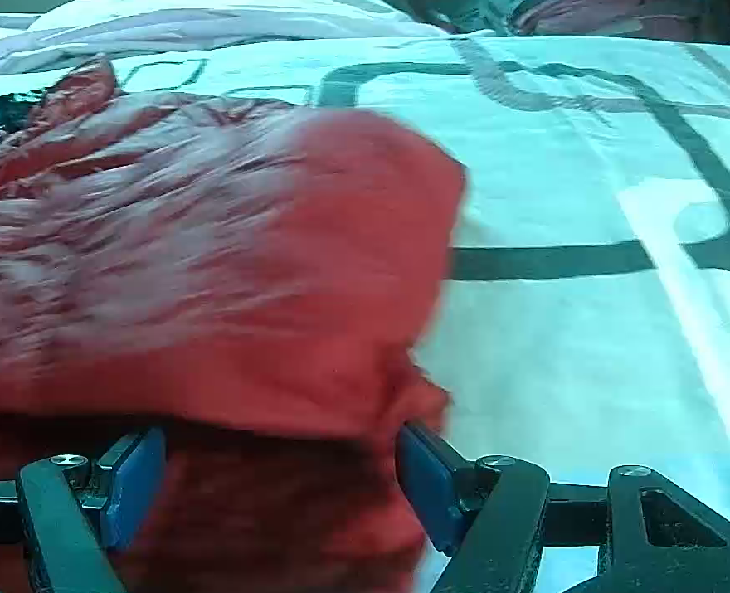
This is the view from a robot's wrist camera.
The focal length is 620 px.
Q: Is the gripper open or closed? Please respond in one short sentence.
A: The gripper is open.
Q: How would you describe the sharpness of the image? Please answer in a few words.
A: Somewhat soft, with some blur
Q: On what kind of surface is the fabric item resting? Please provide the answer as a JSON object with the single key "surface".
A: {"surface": "bed with a patterned sheet"}
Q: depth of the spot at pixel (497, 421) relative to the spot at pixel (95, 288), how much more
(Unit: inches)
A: 1.4 inches
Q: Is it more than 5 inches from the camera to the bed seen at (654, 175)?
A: Yes
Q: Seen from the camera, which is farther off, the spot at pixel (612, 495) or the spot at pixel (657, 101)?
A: The spot at pixel (657, 101)
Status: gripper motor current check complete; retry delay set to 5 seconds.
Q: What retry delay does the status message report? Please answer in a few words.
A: 5 seconds
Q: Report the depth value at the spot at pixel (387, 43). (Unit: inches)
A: 18.3 inches
